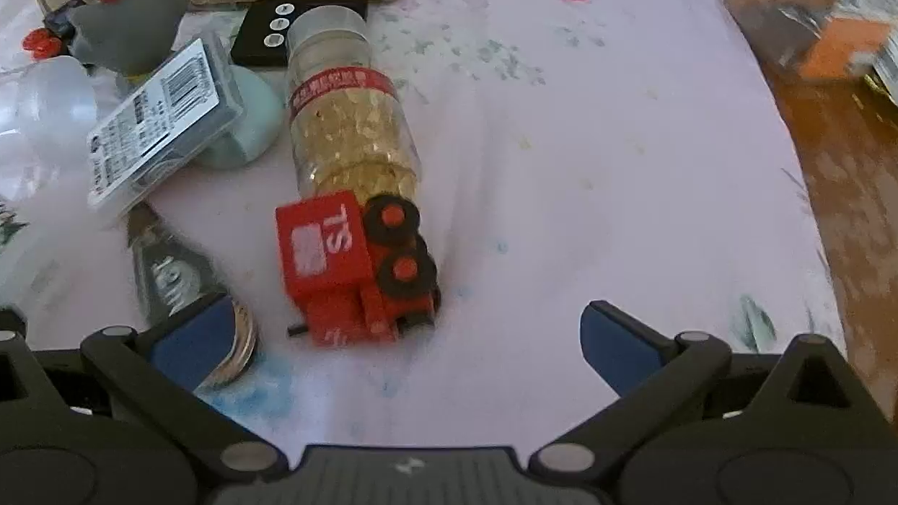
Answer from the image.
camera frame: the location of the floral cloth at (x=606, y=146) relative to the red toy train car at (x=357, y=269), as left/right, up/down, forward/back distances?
Right by 10.6 centimetres, up by 4.3 centimetres, forward by 6.4 centimetres.

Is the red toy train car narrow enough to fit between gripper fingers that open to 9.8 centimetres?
Yes.

